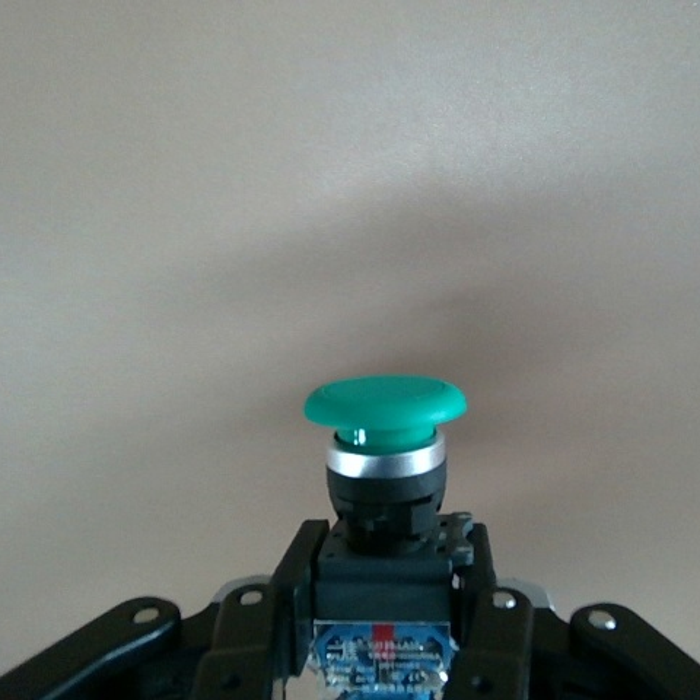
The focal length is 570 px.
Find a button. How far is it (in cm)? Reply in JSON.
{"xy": [384, 403], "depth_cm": 12.8}
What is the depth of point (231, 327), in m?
0.30
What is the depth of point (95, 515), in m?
0.33
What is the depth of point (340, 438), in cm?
13.4
